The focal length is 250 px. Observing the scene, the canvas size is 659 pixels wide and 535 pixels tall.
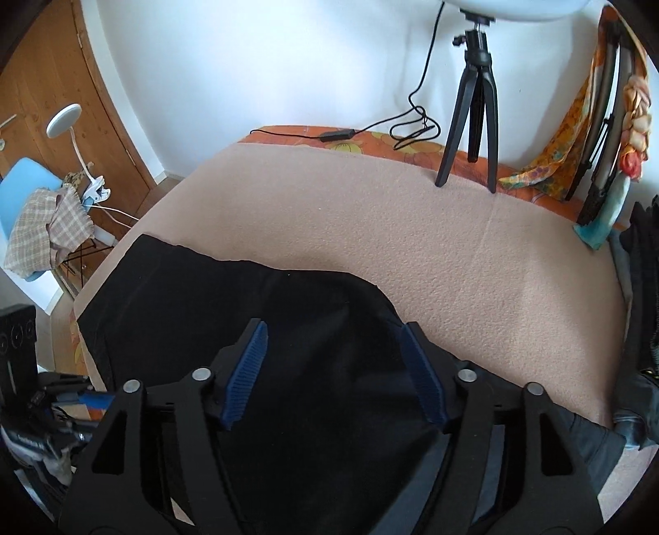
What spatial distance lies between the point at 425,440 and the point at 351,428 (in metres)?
0.049

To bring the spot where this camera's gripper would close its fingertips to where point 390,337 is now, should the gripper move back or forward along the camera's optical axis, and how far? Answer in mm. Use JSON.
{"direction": "forward", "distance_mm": 40}

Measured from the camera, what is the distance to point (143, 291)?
259mm

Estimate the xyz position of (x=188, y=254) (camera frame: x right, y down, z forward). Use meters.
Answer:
(-0.174, -0.010, 0.279)

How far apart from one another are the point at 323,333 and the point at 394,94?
37.2cm

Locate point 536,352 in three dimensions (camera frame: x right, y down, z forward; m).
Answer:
(0.171, 0.074, 0.154)

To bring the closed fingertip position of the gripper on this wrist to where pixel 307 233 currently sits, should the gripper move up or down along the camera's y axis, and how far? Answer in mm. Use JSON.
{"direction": "up", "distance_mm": 69}

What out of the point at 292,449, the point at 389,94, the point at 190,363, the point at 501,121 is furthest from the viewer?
the point at 389,94

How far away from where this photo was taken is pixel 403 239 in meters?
0.250

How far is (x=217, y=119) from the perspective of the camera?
614 millimetres

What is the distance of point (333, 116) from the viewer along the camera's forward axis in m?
0.432

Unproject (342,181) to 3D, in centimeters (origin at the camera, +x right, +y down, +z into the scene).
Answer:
(1.4, -10.9, 32.8)

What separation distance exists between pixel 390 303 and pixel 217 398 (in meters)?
0.142

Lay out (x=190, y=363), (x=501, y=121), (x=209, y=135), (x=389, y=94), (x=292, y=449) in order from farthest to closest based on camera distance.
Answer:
(x=209, y=135) > (x=389, y=94) > (x=501, y=121) > (x=190, y=363) > (x=292, y=449)

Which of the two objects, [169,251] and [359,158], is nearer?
[169,251]

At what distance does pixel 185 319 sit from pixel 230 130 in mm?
610

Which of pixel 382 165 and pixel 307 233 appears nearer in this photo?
pixel 307 233

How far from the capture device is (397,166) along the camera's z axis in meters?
0.330

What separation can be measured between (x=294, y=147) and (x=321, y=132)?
0.070 m

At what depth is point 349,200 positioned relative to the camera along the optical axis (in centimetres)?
30.1

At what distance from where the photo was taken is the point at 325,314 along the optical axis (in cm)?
19.6

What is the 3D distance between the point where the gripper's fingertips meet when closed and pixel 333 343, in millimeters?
57

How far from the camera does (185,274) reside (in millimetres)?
259

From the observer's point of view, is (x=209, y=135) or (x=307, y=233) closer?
(x=307, y=233)

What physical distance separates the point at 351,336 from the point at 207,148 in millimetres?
876

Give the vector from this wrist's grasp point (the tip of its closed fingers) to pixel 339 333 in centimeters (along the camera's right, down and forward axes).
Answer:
(0.5, 1.5, 5.6)

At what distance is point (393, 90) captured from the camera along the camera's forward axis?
13.05 inches
